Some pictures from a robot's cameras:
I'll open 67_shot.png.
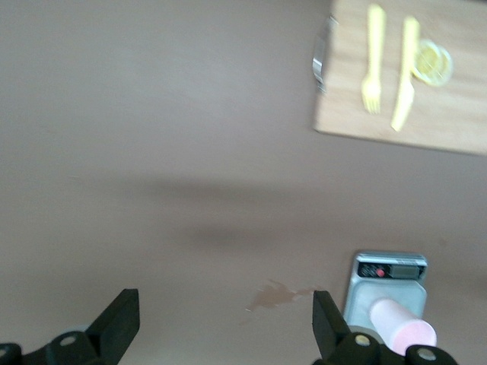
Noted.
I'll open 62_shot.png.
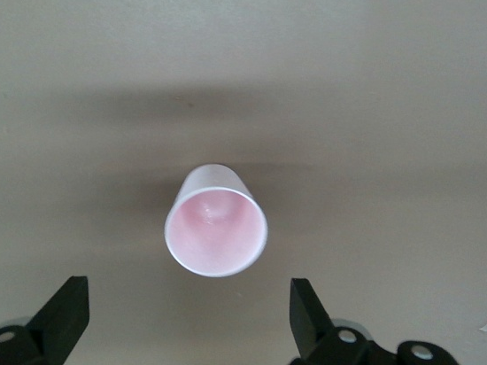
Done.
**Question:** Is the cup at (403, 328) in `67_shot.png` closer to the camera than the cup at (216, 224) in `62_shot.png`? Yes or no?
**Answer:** no

